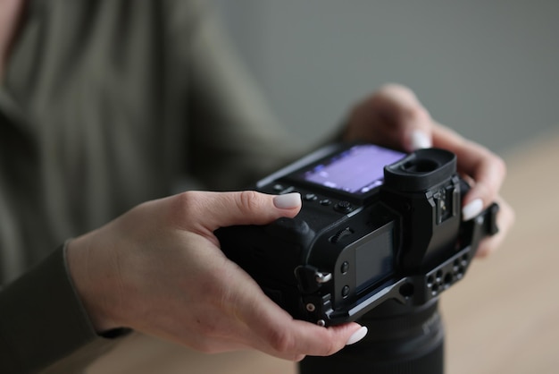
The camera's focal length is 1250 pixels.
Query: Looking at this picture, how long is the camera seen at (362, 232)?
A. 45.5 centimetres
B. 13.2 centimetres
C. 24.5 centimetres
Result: B
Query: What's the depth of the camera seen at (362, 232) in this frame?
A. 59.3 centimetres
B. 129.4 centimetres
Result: A
